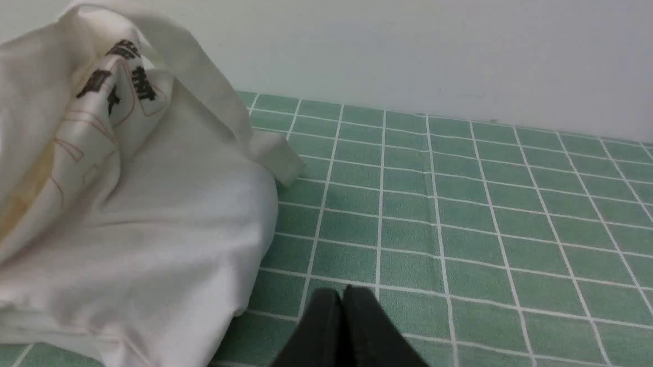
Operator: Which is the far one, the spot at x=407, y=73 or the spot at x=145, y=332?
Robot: The spot at x=407, y=73
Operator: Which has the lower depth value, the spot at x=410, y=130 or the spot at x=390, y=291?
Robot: The spot at x=390, y=291
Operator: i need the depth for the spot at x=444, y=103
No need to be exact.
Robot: Approx. 22 inches
